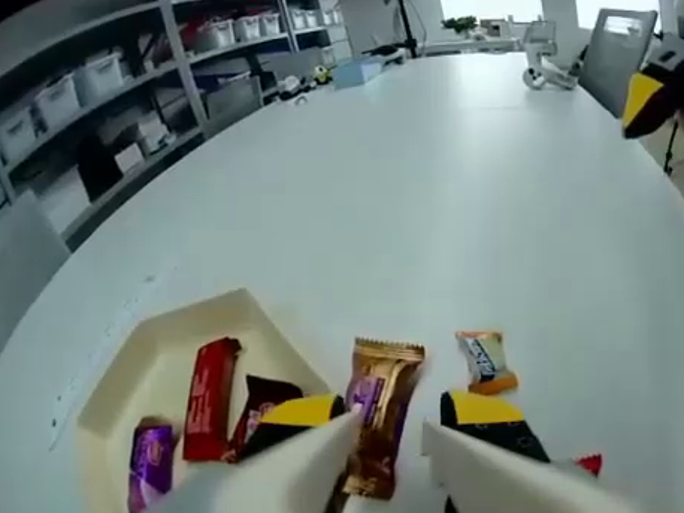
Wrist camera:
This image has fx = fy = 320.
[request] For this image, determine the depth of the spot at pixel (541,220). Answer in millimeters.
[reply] about 224 mm
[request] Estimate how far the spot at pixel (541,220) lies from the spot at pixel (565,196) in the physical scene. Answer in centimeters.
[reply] about 5.1 cm
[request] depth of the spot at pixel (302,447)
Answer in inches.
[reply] about 2.8 in
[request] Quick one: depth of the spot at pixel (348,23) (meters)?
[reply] about 3.967 m
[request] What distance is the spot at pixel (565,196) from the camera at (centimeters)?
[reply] about 23.7 cm
